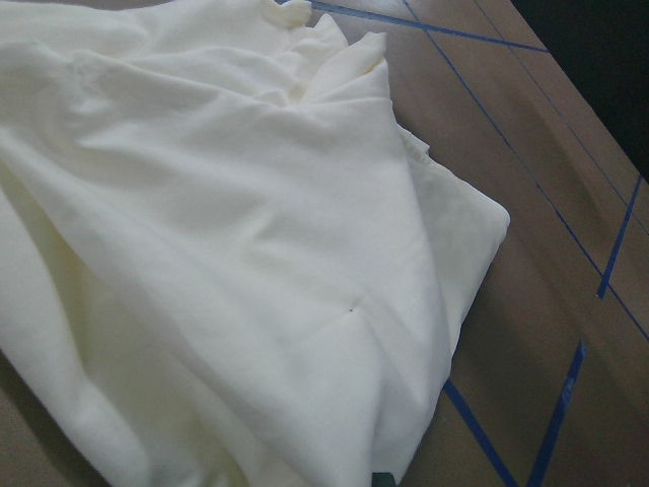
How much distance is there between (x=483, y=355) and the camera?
0.322 m

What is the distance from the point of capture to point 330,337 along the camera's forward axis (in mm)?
205

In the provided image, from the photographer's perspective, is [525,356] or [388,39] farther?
[388,39]

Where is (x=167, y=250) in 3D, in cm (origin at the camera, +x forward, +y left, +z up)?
(18.7, 6.2, -0.2)

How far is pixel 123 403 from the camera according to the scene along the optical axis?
0.532ft

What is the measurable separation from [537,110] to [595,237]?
27.4 centimetres

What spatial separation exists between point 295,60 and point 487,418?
27.5cm

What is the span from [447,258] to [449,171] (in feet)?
0.325

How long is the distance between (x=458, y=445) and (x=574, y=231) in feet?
1.400

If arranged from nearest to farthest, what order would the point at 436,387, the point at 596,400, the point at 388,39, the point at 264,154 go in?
the point at 436,387 → the point at 264,154 → the point at 596,400 → the point at 388,39

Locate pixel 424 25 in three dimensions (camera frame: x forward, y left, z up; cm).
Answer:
(62.5, -13.2, 29.2)

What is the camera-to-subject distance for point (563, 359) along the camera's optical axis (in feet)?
1.305

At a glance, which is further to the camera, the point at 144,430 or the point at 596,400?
the point at 596,400

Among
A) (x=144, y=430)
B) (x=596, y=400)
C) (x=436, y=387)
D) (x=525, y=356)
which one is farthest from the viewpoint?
(x=596, y=400)

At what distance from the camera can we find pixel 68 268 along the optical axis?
17.2 cm

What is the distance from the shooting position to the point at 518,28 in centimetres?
109.4

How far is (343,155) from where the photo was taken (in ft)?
0.946

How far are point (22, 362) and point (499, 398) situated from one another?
0.272 metres

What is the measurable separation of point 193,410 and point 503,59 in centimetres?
84.1

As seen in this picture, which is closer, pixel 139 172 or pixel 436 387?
pixel 139 172

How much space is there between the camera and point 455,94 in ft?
1.857

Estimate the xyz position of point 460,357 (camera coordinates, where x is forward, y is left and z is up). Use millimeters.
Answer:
(305, -88, -72)

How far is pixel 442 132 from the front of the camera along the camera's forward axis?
47.9 cm
